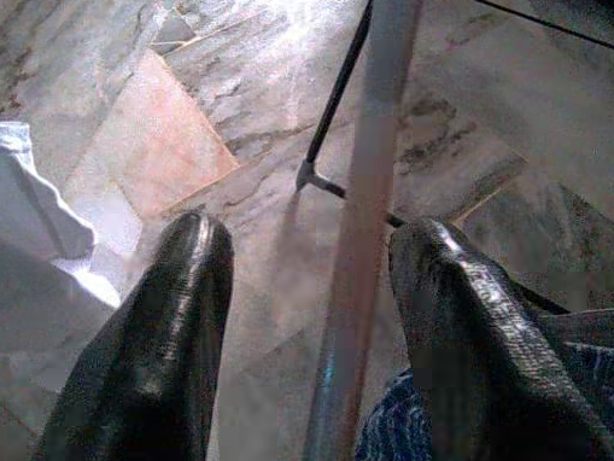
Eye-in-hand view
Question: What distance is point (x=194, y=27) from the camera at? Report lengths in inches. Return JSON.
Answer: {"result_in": 36}

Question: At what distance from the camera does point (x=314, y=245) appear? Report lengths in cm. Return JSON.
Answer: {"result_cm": 77}

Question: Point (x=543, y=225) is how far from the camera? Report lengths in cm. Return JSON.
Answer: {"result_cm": 82}

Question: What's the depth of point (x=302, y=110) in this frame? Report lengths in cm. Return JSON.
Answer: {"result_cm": 86}

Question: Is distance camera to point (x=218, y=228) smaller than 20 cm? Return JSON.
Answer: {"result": true}

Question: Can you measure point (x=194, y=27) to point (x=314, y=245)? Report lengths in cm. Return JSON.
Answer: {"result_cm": 49}

